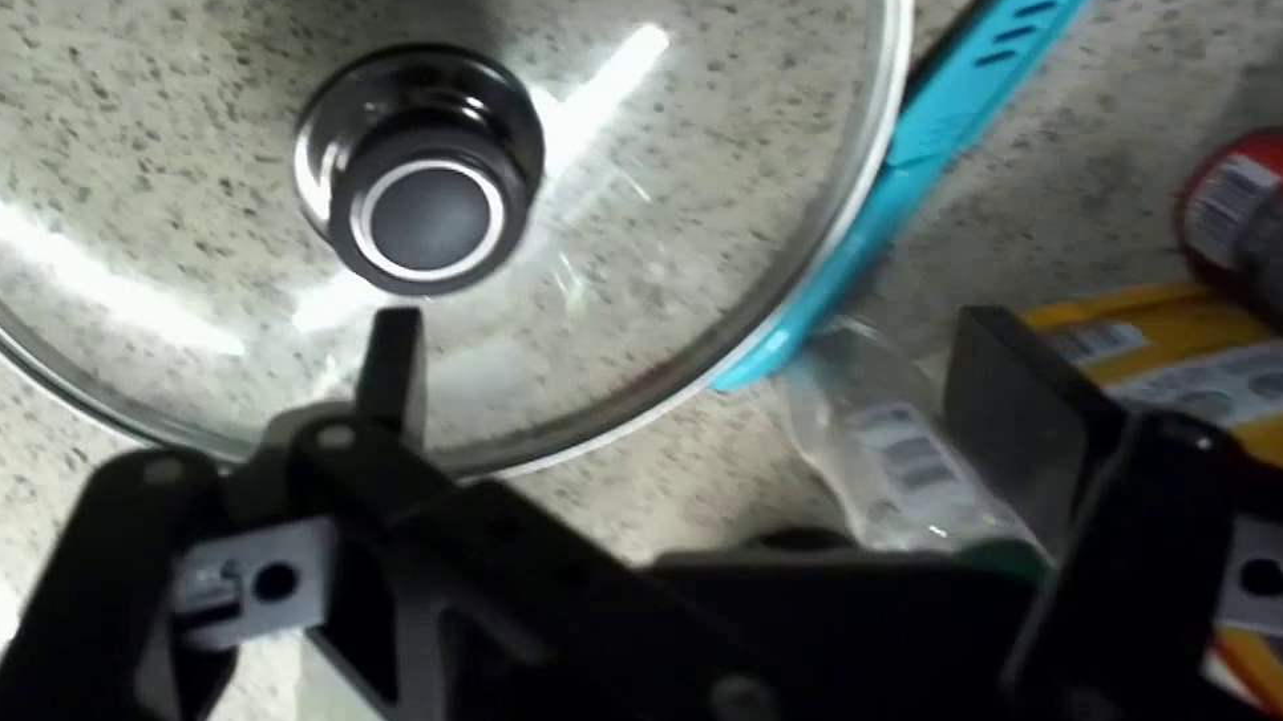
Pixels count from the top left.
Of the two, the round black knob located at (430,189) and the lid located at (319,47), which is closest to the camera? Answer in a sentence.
Of the two, the round black knob located at (430,189) and the lid located at (319,47), the one nearest the camera is the round black knob.
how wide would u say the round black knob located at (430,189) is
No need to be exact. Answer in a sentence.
From the image, the width of the round black knob located at (430,189) is estimated at 4 cm.
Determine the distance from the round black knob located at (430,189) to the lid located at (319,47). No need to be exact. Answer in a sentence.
The distance from the round black knob located at (430,189) to the lid located at (319,47) is 6 cm.
